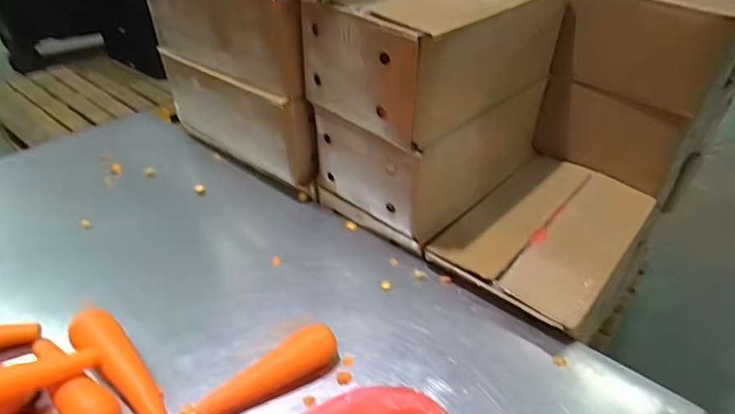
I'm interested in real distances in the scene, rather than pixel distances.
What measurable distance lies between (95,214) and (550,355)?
2.754 ft

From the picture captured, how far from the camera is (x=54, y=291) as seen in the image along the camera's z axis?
2.522 ft

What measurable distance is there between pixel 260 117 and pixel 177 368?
437 millimetres

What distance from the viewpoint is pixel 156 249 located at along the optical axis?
2.870 feet

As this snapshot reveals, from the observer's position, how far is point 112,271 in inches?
32.26

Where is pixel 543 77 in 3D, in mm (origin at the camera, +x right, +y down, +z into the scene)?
(329, -241, 881)

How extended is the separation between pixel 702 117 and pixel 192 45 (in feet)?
3.388

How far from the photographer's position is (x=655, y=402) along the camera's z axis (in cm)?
59.2

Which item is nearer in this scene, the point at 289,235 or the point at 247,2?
the point at 247,2

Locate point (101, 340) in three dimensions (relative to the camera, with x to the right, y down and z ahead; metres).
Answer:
(-0.334, 0.168, 0.613)

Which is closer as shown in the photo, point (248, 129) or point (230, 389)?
point (230, 389)

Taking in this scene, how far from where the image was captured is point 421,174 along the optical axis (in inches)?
28.61

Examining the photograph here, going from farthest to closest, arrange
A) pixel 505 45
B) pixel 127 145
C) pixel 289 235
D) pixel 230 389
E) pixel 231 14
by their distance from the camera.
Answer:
pixel 127 145 → pixel 289 235 → pixel 231 14 → pixel 505 45 → pixel 230 389

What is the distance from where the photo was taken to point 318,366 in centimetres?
62.6

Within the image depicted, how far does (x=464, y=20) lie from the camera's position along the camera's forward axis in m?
0.618

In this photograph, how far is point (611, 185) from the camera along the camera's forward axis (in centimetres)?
88.0

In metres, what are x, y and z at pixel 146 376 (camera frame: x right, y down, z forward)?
(-0.274, 0.211, 0.604)

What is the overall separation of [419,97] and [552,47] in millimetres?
355

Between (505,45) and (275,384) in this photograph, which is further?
(505,45)

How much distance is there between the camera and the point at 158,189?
3.250ft

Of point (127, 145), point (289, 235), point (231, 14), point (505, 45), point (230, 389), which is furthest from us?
point (127, 145)

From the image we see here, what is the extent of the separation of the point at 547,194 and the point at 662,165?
212 millimetres

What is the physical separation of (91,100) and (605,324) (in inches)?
103.22
